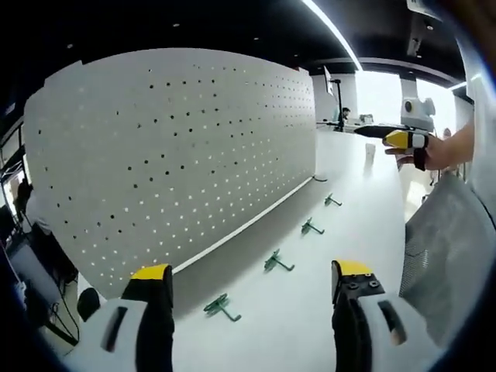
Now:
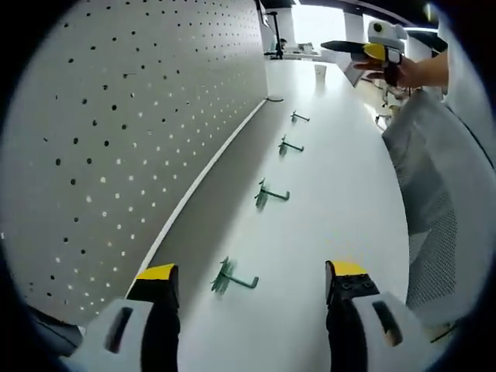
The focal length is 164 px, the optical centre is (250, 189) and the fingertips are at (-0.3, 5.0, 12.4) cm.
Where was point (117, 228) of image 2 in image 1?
[159, 243]
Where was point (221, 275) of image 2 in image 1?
[216, 303]
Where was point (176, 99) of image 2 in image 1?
[226, 158]
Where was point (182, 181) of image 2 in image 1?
[217, 232]
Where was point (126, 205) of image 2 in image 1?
[171, 232]
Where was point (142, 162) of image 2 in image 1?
[192, 209]
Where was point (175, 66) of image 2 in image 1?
[232, 130]
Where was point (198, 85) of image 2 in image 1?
[248, 152]
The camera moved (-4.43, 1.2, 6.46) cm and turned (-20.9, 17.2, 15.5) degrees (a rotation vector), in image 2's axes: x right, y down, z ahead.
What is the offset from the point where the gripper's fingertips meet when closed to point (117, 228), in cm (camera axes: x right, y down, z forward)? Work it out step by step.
In image 1: (159, 243)
Lens distortion: too large to triangulate
Depth by eye ≈ 13.8 cm
Right of the camera ≈ -15.2 cm
Down from the camera ≈ 4.4 cm
From the fingertips = (right, down, depth) - fingertips = (-15.2, 4.4, 13.8) - (-0.3, 5.0, 12.4) = (-14.9, -0.6, 1.4) cm
Is that point where the fingertips would close? no
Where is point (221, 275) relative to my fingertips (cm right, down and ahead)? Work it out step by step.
In image 1: (216, 303)
Lens distortion: too large to triangulate
Depth by eye ≈ 15.9 cm
Right of the camera ≈ -3.2 cm
Down from the camera ≈ 9.3 cm
From the fingertips = (right, down, depth) - fingertips = (-3.2, 9.3, 15.9) - (-0.3, 5.0, 12.4) = (-2.9, 4.3, 3.5) cm
Is that point where the fingertips would close? no
